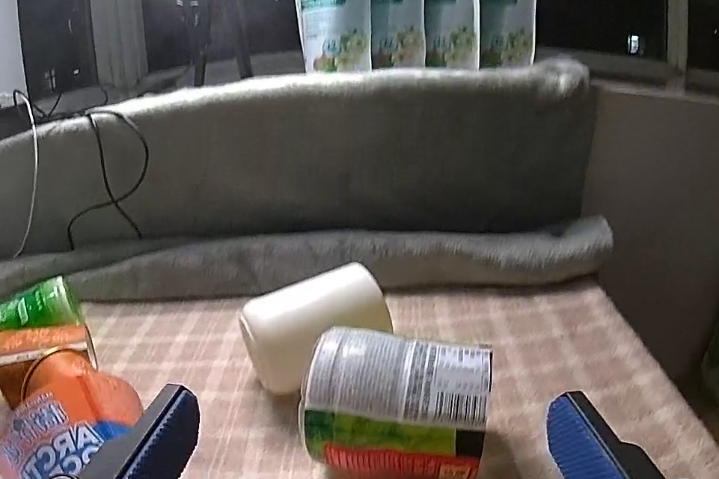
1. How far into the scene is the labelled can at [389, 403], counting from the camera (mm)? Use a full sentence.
In camera coordinates, the labelled can at [389, 403] has a depth of 220mm.
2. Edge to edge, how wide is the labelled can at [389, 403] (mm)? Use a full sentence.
The span of the labelled can at [389, 403] from edge to edge is 92mm.
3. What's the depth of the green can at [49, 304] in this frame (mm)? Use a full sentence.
The estimated depth of the green can at [49, 304] from the camera is 346mm.
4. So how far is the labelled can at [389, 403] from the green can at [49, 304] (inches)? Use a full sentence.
The distance from the labelled can at [389, 403] to the green can at [49, 304] is 13.0in.
